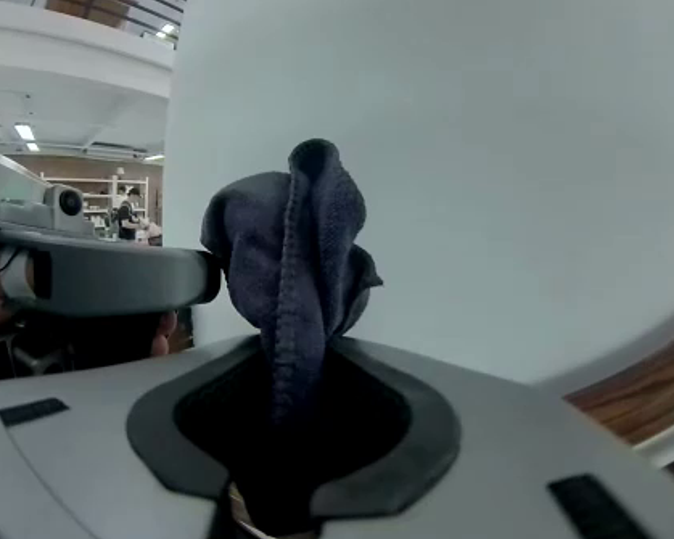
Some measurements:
The distance between the lens and the cloth at (293, 258) is 8.7 cm.
Seen from the camera, the surface at (401, 221) lies at a depth of 29.1 cm.
In camera coordinates, the surface at (402, 145) has a depth of 26.6 cm.
The z-distance from the camera to the surface at (390, 227) is 29.9 cm.
The surface at (254, 255) is at a depth of 9.1 cm.
The estimated depth of the surface at (116, 49) from the camera is 96.4 cm.
In this image, the depth of the surface at (447, 87) is roughly 22.3 cm.
Along the camera's viewing axis, the surface at (456, 303) is 28.5 cm out.
